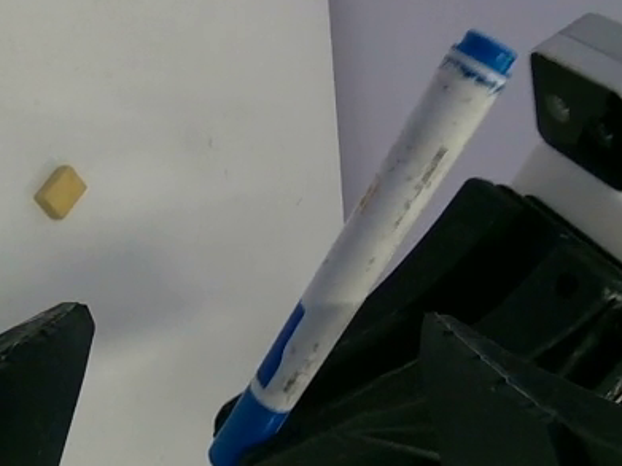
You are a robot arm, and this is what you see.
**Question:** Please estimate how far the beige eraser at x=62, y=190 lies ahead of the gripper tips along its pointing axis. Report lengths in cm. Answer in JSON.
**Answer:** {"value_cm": 22.0}

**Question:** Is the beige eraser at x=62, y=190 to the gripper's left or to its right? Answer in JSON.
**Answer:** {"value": "left"}

